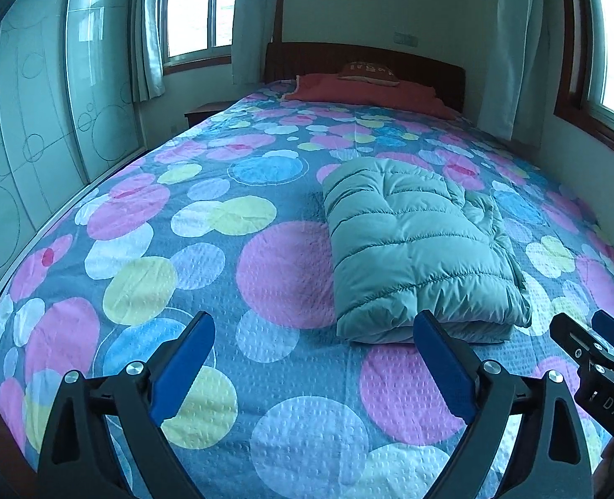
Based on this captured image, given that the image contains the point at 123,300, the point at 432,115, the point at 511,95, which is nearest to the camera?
the point at 123,300

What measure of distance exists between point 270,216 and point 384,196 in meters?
0.167

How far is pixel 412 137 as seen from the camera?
753 mm

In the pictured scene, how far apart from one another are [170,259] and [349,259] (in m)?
0.224

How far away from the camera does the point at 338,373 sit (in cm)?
20.9

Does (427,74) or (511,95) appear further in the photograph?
(427,74)

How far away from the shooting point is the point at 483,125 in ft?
2.542

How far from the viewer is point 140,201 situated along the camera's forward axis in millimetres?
400

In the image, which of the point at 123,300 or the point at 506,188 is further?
the point at 506,188

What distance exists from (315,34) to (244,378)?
2.033 metres

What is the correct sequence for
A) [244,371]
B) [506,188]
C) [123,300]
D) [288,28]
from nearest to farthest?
[244,371] → [123,300] → [506,188] → [288,28]

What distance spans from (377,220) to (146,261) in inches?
11.46

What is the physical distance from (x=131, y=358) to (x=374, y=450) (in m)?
0.234

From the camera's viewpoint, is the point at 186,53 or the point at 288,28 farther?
the point at 186,53

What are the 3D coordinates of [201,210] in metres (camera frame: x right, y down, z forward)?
(-0.166, -0.060, 0.379)

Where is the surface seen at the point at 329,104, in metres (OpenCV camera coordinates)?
(0.110, -0.743, 1.169)

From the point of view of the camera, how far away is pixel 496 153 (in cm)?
77.2

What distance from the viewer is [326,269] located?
0.306 meters

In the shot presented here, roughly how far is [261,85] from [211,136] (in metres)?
1.220

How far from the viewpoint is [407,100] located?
1.196m

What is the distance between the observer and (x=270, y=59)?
1472 millimetres

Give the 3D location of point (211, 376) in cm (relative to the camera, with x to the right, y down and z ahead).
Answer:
(-8.4, 11.2, 19.6)

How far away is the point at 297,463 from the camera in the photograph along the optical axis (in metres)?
0.142
